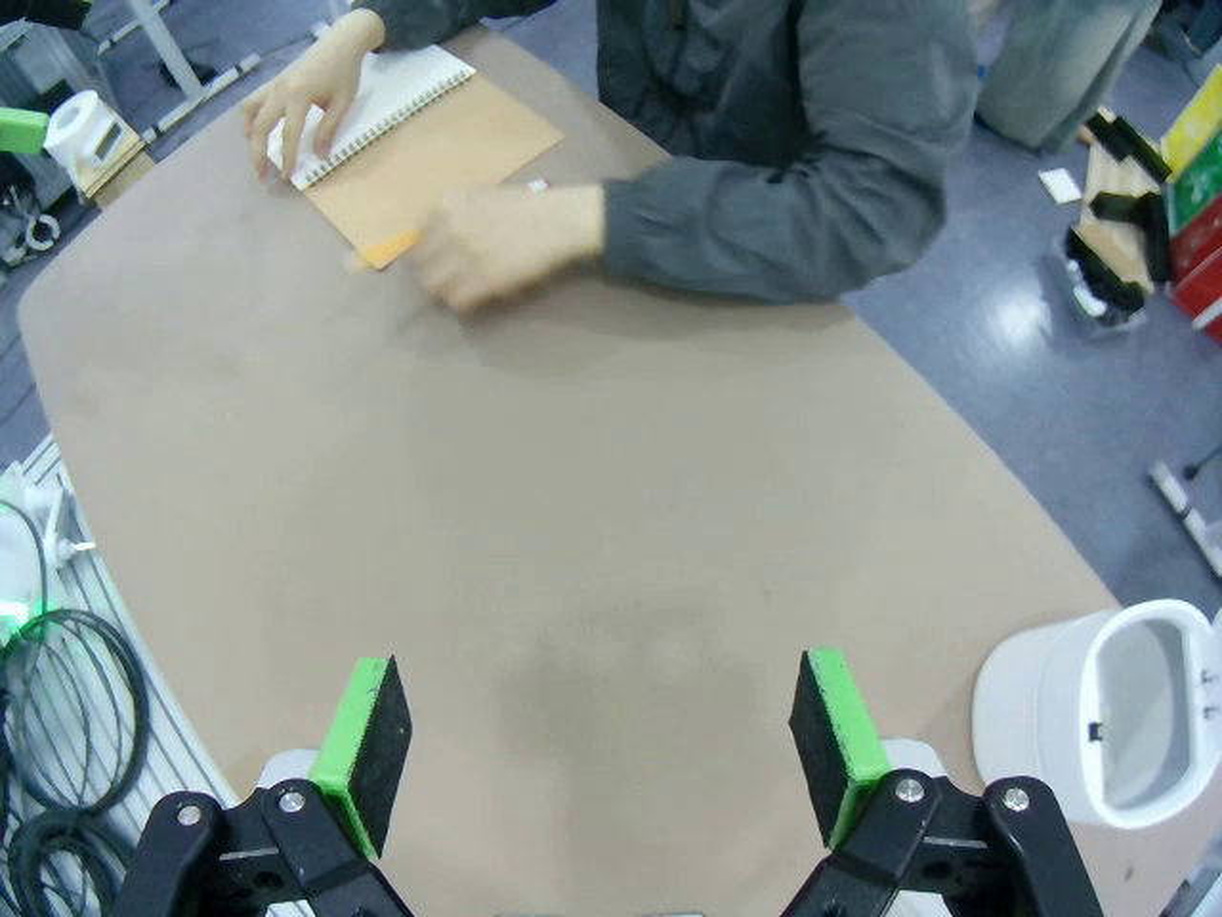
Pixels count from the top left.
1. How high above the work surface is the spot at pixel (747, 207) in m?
0.076
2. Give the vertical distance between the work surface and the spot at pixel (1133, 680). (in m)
0.057
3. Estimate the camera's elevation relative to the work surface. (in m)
0.459
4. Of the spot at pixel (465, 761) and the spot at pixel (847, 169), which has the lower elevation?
spot at pixel (465, 761)
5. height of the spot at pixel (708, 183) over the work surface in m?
0.080
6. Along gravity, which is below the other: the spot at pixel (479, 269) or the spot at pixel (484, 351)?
spot at pixel (484, 351)
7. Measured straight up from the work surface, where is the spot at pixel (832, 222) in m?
0.073
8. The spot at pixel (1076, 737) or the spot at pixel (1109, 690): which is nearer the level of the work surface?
spot at pixel (1109, 690)
